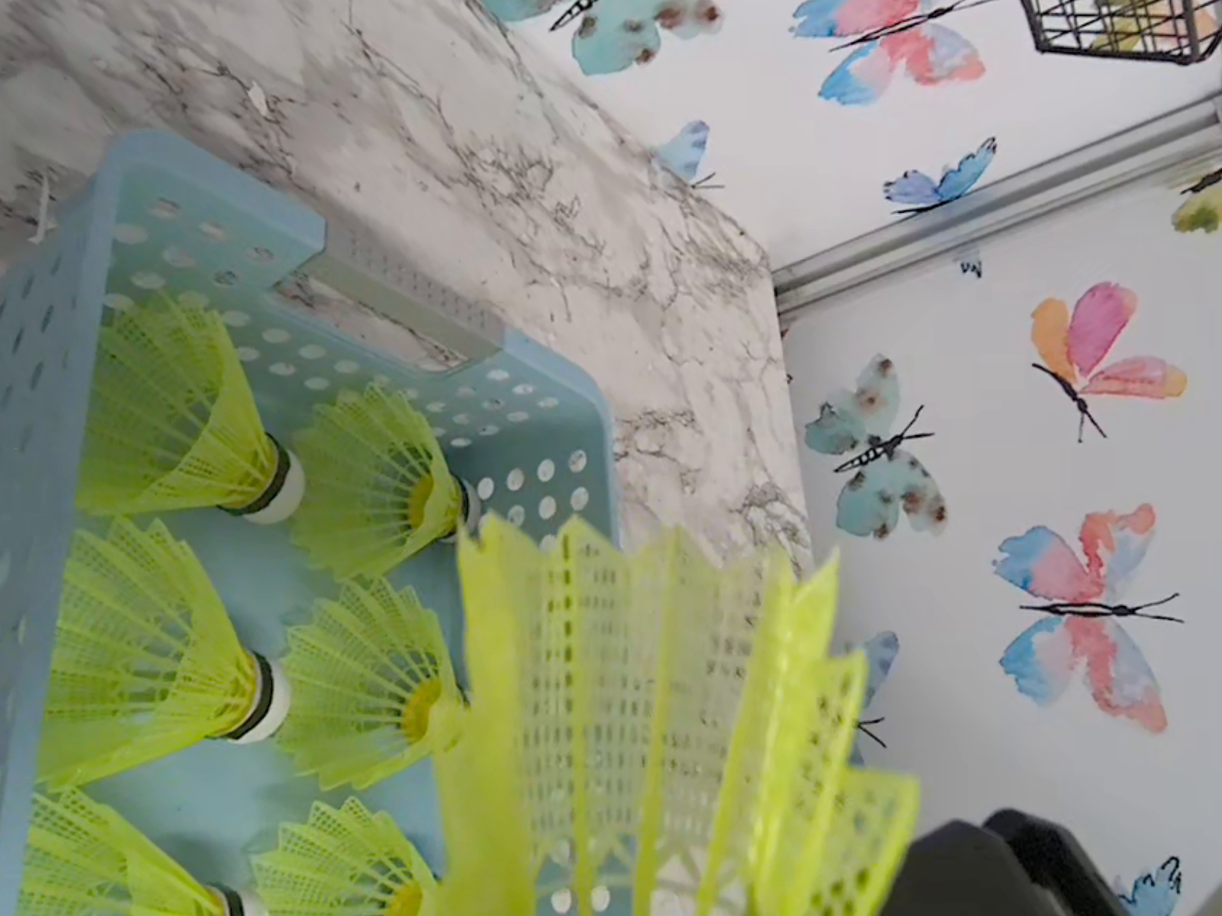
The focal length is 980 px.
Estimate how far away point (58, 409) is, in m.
0.212
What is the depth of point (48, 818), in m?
0.227
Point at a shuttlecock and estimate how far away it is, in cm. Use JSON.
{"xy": [179, 445], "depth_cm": 27.0}
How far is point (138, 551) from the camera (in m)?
0.263
